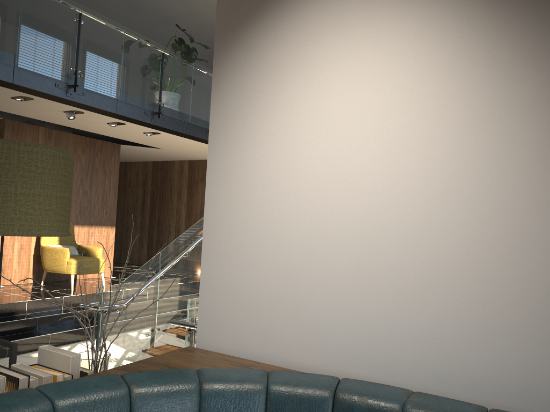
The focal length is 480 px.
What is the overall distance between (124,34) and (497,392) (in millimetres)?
6847

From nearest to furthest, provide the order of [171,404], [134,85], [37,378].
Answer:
[171,404], [37,378], [134,85]

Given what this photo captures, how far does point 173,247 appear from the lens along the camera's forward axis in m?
5.44

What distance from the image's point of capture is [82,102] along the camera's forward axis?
20.5 ft

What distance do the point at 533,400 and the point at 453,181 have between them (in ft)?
1.86

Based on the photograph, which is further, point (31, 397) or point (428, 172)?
point (428, 172)

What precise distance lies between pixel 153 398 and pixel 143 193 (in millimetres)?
11615

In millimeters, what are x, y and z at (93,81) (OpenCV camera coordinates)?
(-2406, -1737, 6322)

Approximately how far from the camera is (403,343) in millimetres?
1306

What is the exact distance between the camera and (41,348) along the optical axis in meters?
1.45

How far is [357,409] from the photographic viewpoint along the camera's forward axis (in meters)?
1.16

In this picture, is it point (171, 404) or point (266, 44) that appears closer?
point (171, 404)

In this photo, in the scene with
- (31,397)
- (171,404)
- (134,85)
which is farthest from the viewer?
(134,85)

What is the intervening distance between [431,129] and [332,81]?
1.12 feet

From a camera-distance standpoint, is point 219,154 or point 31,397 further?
point 219,154

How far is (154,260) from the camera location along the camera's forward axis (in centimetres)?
520

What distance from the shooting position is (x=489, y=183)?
122 centimetres

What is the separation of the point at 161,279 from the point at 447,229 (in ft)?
14.6

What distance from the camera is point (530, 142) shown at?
3.86 ft

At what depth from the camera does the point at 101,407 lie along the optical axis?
1078mm

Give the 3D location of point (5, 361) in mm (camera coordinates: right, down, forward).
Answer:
(-3165, 1747, 5584)

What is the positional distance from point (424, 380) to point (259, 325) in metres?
0.53

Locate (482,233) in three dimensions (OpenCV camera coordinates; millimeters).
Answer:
(532, 54, 1220)
